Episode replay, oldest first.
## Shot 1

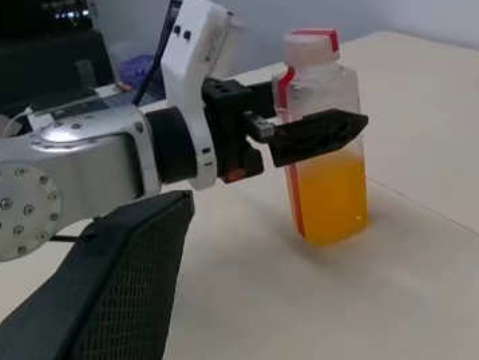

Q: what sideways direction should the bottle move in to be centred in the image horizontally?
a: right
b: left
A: b
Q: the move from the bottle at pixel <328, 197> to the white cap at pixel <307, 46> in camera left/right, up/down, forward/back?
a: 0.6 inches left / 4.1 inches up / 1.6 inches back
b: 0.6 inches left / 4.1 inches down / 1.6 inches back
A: a
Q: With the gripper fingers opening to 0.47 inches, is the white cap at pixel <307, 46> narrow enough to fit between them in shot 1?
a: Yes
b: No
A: b
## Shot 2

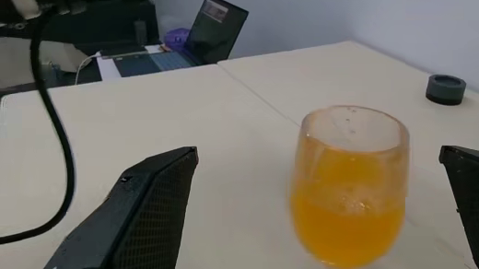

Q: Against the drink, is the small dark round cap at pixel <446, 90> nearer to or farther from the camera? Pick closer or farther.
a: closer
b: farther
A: b
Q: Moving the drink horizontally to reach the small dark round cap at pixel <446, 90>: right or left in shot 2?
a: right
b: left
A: a
